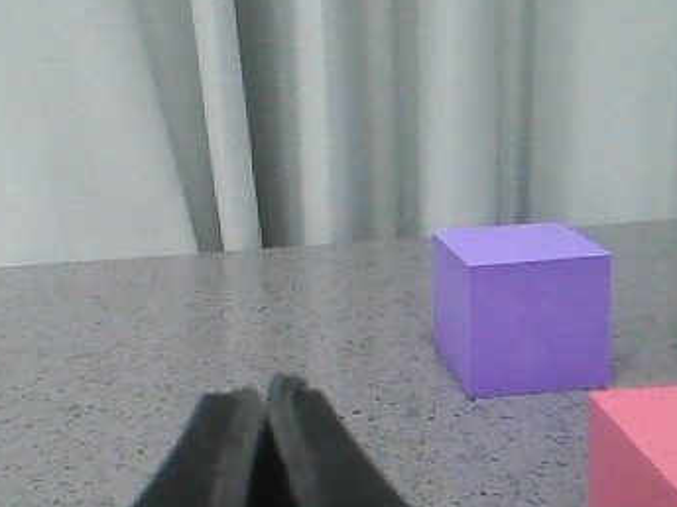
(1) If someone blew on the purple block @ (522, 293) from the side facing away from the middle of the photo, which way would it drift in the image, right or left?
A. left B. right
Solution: A.
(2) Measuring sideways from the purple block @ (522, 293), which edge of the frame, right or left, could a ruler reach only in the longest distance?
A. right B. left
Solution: B.
